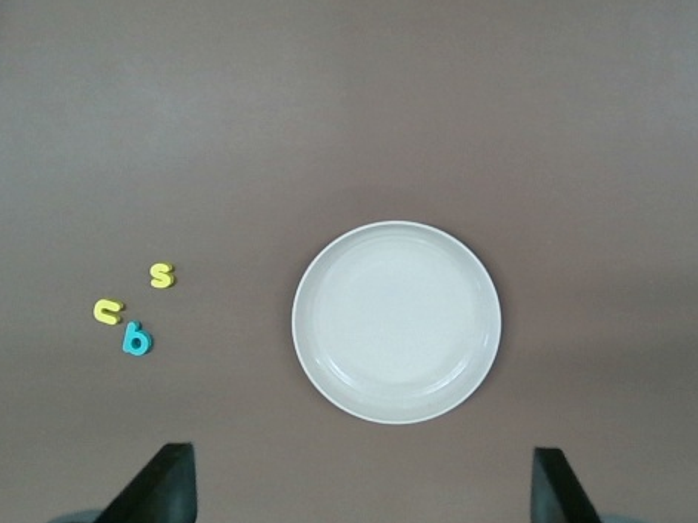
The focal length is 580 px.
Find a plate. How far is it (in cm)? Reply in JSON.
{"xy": [397, 314], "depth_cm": 56.4}
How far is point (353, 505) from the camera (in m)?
0.599
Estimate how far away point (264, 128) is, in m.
0.546
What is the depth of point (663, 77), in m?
0.531
